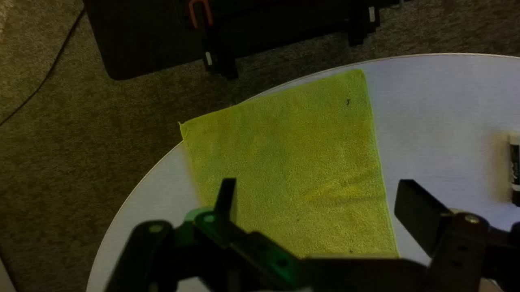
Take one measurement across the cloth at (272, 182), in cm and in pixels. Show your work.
Physical size ≈ 32.0 cm
Edges: (200, 197), (380, 161)
Size in pixels = √((380 - 200)² + (197 - 161)²) = 184 px
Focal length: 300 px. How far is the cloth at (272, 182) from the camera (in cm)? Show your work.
Depth = focal length · physical size / size in pixels = 300 · 32.0 / 184 = 52.2 cm
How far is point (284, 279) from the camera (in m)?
0.078
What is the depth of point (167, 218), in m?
0.570
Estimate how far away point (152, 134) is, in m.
1.371
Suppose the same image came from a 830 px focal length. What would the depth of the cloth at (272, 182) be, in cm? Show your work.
Depth = focal length · physical size / size in pixels = 830 · 32.0 / 184 = 144.3 cm
